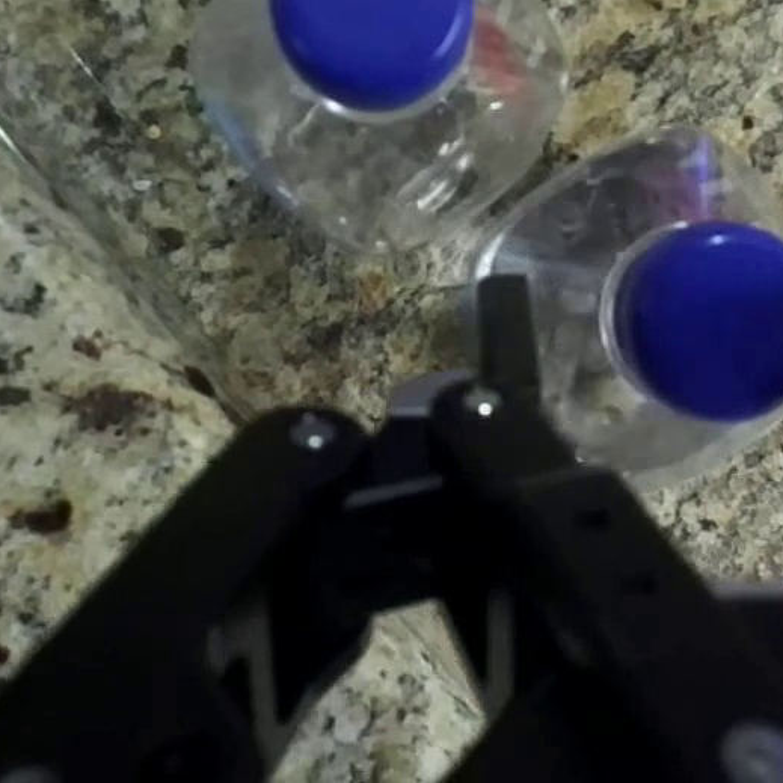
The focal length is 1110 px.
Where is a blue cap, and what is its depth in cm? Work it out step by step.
Location: (373, 0)
Endpoints: (269, 5), (472, 5)
Apparent span = 472 - 269 = 203 px
Actual span ≈ 2.9 cm
Depth = focal length · actual span / apparent span = 1110 · 2.9 / 203 = 15.9 cm
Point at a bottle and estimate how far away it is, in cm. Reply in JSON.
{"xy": [681, 310], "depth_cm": 16.2}
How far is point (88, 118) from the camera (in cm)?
33.4
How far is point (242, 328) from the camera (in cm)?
33.5
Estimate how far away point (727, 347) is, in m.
0.162
